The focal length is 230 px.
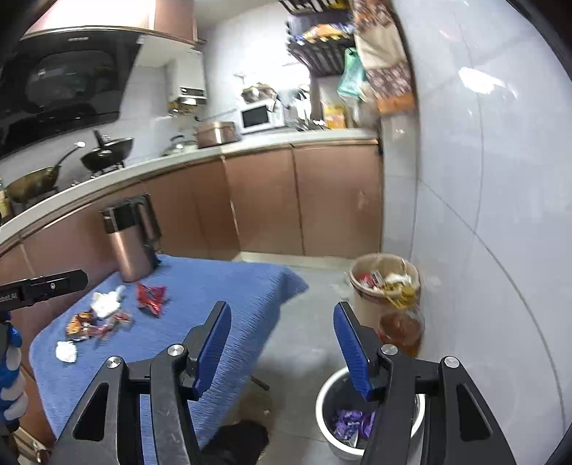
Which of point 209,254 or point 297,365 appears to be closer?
point 297,365

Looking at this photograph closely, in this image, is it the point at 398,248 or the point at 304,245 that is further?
the point at 304,245

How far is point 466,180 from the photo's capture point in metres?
0.329

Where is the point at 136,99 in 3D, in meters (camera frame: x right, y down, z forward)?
(-1.051, -0.980, 1.133)

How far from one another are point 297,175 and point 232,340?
99.0 centimetres

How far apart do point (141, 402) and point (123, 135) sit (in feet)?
5.060

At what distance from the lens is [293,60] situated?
139.2 cm

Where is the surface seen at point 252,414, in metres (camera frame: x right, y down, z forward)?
(-0.108, 0.597, 0.555)

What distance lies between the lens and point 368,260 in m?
0.889

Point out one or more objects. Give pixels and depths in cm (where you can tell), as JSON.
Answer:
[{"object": "white bin", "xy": [359, 419], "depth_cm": 42.0}, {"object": "tan bucket", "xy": [385, 287]}, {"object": "oil bottle", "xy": [401, 333], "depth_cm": 57.6}, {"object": "tiled wall", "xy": [487, 214]}]

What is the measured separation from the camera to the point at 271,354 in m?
0.812

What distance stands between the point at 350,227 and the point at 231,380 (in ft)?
3.419

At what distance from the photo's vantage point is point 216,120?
176.6 cm

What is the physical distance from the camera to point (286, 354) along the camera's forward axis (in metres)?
0.808

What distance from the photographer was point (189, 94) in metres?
1.433

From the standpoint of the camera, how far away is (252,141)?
3.905 feet

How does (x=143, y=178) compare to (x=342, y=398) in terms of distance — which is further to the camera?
(x=143, y=178)

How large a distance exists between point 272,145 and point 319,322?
0.934 metres
